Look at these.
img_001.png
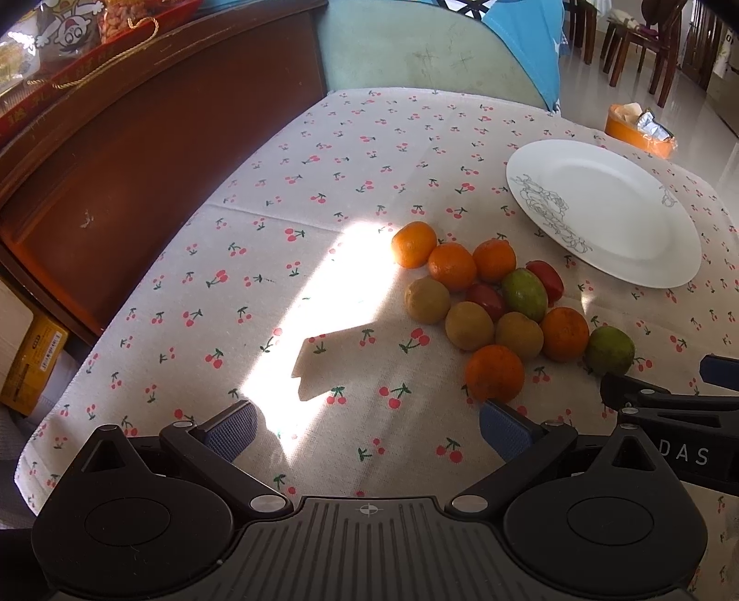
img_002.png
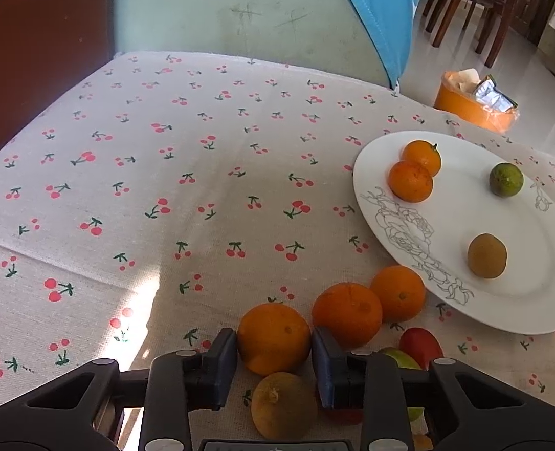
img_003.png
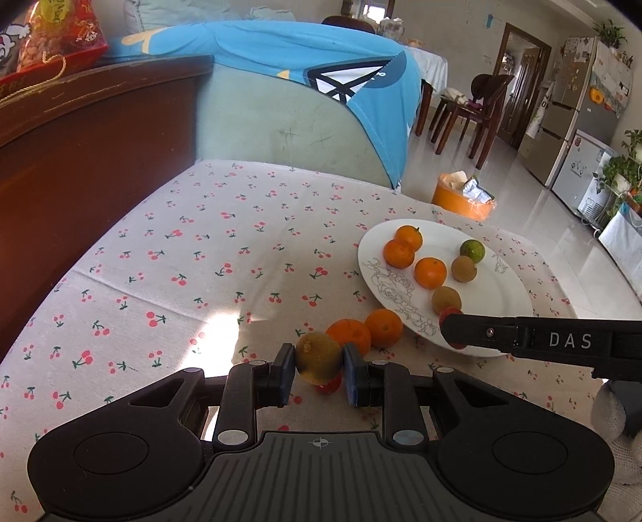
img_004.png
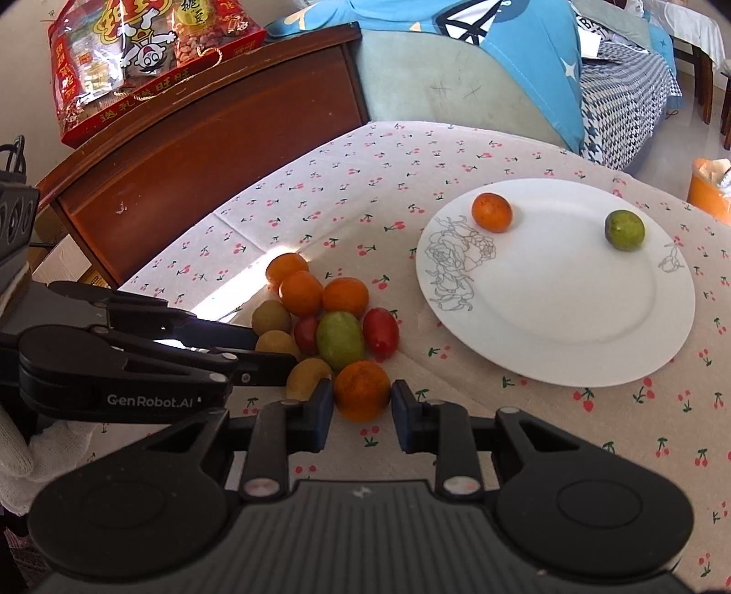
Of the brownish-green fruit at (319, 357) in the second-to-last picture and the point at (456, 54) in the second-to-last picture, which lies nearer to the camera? the brownish-green fruit at (319, 357) in the second-to-last picture
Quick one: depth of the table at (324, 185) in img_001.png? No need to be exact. about 29 cm
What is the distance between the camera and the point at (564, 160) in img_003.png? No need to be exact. about 203 cm
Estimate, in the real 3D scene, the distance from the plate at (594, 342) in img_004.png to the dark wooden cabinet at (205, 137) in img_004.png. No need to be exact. about 44 cm
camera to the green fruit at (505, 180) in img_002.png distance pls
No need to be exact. about 27 cm
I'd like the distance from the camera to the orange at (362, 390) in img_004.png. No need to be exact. about 14 cm
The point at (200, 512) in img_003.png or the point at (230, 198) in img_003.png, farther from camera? the point at (230, 198) in img_003.png
